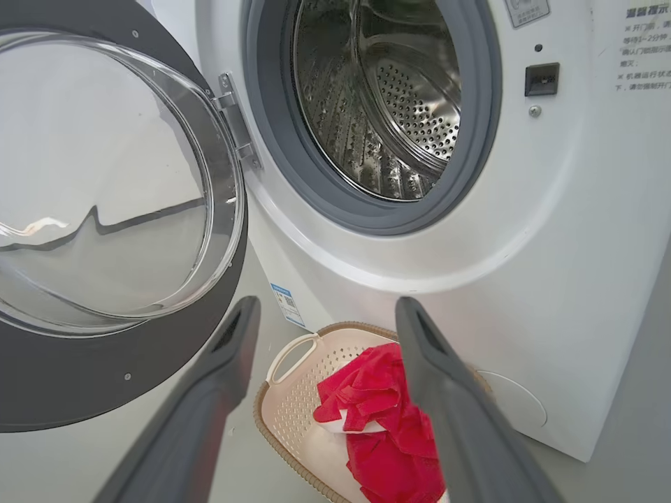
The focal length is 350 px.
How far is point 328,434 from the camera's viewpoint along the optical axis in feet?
1.822

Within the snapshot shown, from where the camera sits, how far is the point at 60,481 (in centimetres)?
61.2

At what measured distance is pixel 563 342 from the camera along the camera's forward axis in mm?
368

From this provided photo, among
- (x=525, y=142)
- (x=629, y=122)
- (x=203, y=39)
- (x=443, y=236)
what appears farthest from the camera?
(x=203, y=39)

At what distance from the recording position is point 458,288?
41.9cm

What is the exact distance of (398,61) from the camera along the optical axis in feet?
2.487

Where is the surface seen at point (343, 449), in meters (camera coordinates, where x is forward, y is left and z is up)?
(0.531, -0.013, -0.321)

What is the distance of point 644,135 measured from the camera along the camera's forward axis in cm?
24.4

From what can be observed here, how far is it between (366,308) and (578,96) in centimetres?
38.9

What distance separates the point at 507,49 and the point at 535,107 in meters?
0.051

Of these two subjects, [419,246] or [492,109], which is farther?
[419,246]

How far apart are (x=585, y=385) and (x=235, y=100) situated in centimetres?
59.8

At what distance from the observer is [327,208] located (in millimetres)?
536

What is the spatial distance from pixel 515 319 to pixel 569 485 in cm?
26.9

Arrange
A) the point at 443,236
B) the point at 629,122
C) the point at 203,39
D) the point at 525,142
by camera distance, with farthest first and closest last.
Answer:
the point at 203,39 > the point at 443,236 > the point at 525,142 > the point at 629,122

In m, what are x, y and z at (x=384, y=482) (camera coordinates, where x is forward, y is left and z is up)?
(0.442, -0.067, -0.313)

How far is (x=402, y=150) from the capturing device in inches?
33.34

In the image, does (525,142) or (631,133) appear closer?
(631,133)

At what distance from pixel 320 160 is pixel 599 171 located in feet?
1.318

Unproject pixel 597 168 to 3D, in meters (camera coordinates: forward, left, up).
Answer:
(0.272, -0.199, 0.064)

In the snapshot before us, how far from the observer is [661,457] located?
0.449 meters

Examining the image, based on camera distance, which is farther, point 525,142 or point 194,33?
point 194,33

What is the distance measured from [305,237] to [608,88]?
442 millimetres
